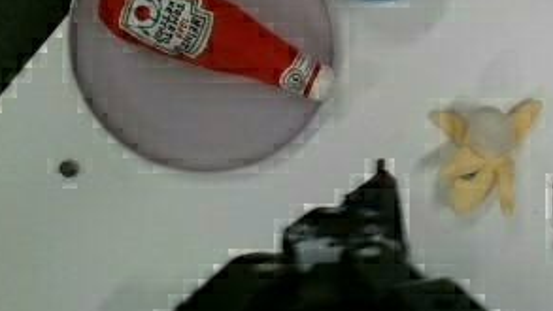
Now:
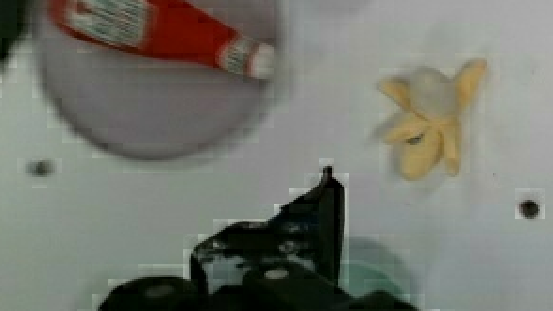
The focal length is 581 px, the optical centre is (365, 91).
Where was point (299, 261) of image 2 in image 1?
on the gripper
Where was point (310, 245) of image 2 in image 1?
on the gripper
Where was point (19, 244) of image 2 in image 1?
out of view
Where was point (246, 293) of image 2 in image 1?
on the gripper
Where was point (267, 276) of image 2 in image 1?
on the gripper
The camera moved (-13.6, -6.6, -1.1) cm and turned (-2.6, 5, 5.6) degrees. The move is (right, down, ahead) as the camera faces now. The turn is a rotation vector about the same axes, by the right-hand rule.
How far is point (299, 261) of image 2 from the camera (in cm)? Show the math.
In image 1: it moves with the camera, so can't triangulate
Depth: about 10.7 cm
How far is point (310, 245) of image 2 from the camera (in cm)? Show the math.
In image 1: it moves with the camera, so can't triangulate
Depth: about 11.4 cm
